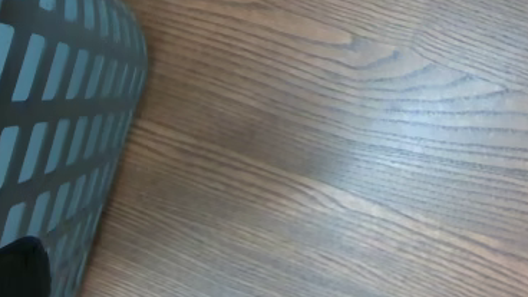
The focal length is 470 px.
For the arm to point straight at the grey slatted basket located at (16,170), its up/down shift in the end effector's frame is 4 centimetres down.
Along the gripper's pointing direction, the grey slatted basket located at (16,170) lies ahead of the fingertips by 9 centimetres.
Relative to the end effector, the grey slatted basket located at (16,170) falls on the left.
